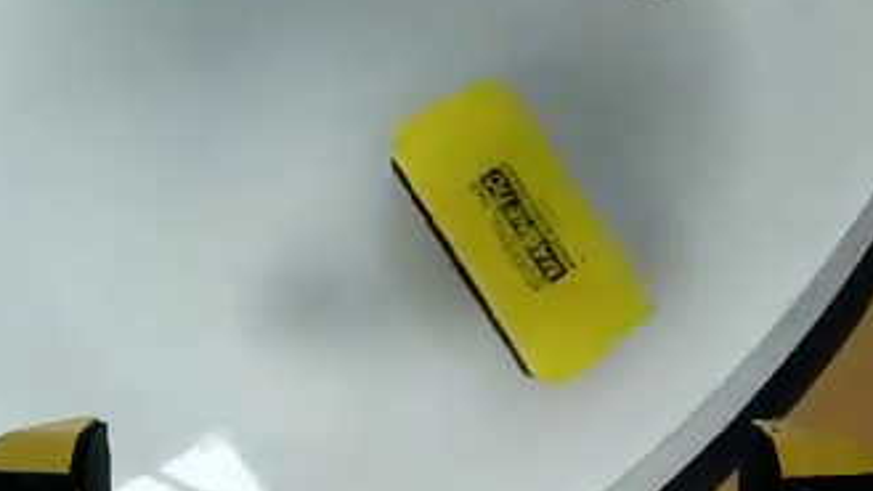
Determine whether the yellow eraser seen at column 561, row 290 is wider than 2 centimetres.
yes
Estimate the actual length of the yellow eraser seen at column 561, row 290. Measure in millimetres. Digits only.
108
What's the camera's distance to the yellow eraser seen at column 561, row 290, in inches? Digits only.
7.4
